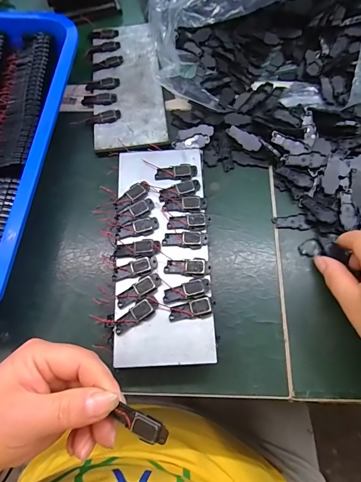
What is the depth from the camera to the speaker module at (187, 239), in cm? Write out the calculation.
Edge pixels: (164, 238), (207, 241)
Actual span parallel to the image plane ~ 3.8 cm
Span in the image = sqrt((207 - 164)**2 + (241 - 238)**2) = 43 px
Focal length ~ 330 px
Distance from the camera = focal length * actual span / span in the image = 330 * 3.8 / 43 = 29.2 cm
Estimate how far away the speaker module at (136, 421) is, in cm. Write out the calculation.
Edge pixels: (112, 410), (167, 439)
Actual span parallel to the image plane ~ 3.7 cm
Span in the image = sqrt((167 - 112)**2 + (439 - 410)**2) = 62 px
Distance from the camera = focal length * actual span / span in the image = 330 * 3.7 / 62 = 19.7 cm
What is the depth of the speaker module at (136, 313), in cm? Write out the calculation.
Edge pixels: (115, 330), (157, 301)
Actual span parallel to the image plane ~ 4.1 cm
Span in the image = sqrt((157 - 115)**2 + (330 - 301)**2) = 51 px
Distance from the camera = focal length * actual span / span in the image = 330 * 4.1 / 51 = 26.5 cm
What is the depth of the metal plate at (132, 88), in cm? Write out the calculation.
Edge pixels: (118, 27), (134, 148)
Actual span parallel to the image plane ~ 14.1 cm
Span in the image = sqrt((134 - 118)**2 + (148 - 27)**2) = 122 px
Distance from the camera = focal length * actual span / span in the image = 330 * 14.1 / 122 = 38.1 cm
